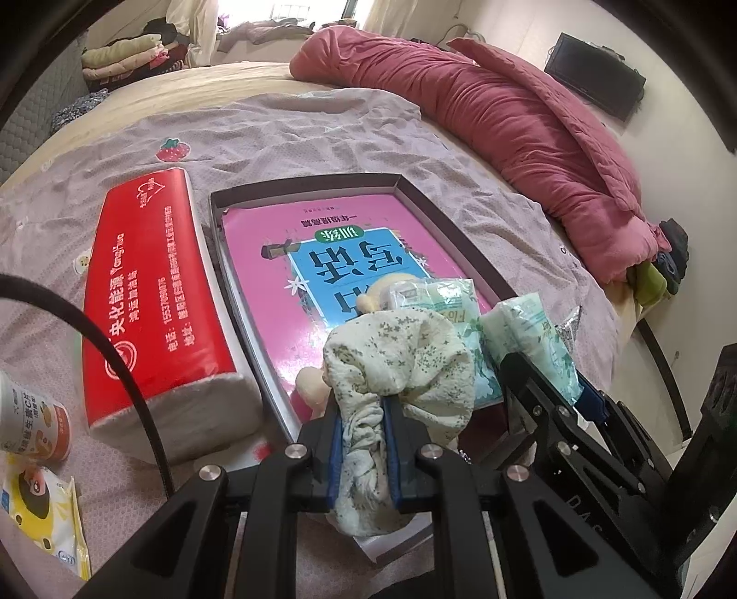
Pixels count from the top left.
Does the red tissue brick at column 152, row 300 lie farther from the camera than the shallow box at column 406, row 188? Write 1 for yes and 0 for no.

0

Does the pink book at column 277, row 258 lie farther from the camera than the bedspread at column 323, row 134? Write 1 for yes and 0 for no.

0

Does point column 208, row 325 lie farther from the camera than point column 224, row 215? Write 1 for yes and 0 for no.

0

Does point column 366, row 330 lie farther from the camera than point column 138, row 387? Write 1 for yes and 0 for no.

1

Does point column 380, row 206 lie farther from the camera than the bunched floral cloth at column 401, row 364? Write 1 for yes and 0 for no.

1

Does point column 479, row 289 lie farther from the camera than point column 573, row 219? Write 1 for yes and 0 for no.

0

